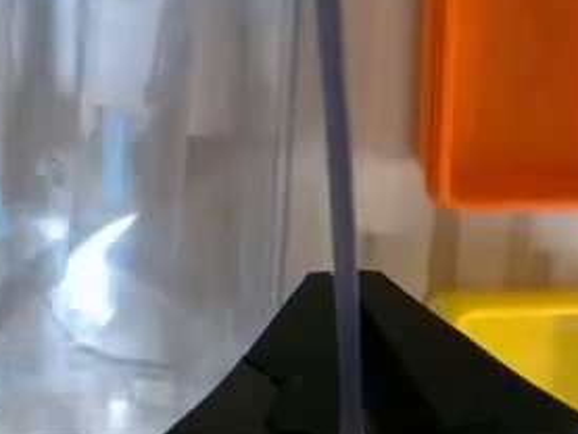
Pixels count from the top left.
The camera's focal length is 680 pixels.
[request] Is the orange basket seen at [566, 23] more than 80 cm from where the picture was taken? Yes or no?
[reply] no
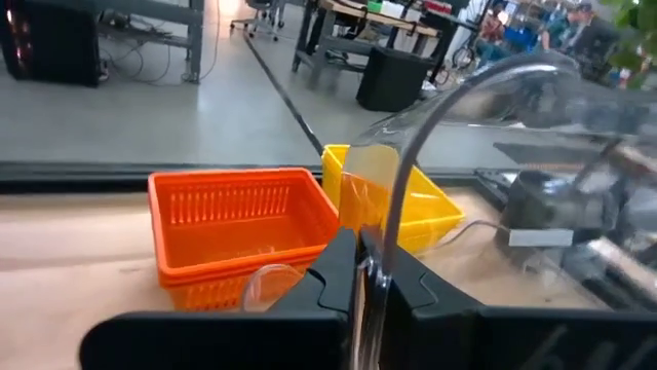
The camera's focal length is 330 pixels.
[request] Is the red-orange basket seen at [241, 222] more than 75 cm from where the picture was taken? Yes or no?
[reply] no
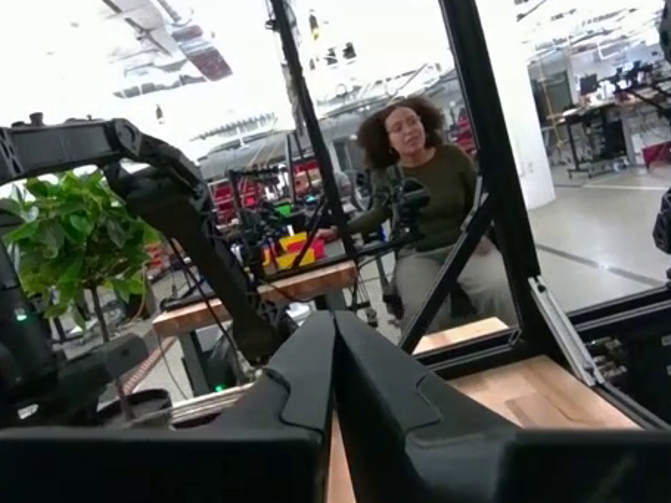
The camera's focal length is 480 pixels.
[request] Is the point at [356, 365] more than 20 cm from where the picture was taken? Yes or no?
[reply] no
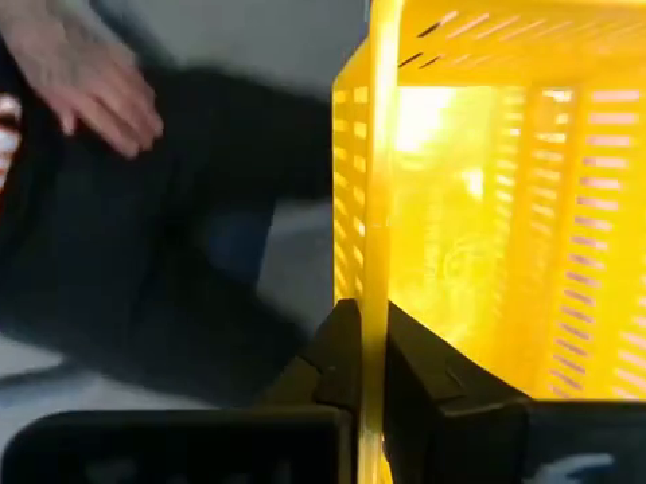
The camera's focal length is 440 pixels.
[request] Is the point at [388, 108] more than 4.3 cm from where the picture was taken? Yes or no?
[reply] yes
